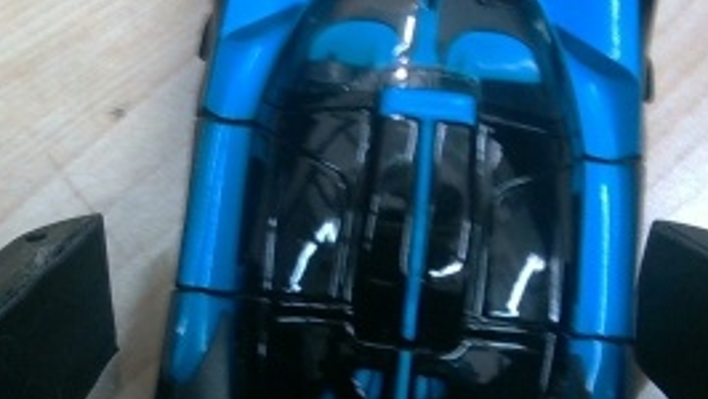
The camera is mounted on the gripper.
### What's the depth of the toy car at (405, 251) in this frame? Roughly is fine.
Approx. 7 centimetres

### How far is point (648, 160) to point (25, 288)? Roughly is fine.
Approx. 10 centimetres

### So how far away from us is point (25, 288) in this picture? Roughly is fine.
Approx. 7 centimetres

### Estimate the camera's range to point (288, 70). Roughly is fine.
Approx. 7 centimetres

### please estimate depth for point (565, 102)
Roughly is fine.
Approx. 7 centimetres

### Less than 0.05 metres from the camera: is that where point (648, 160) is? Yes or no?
No

